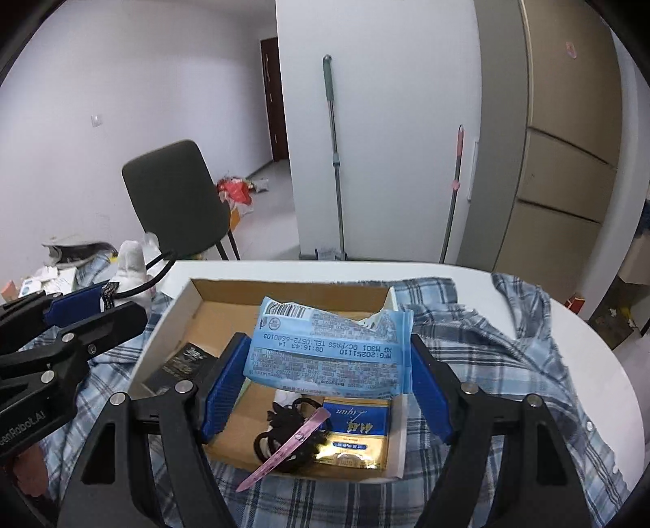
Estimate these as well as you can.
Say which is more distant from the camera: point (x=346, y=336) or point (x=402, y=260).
Point (x=402, y=260) is further away.

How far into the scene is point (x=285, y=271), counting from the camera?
About 35.7 cm.

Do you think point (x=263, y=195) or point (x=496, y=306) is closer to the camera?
Point (x=496, y=306) is closest.

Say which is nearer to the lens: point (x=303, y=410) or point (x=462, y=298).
That's point (x=303, y=410).

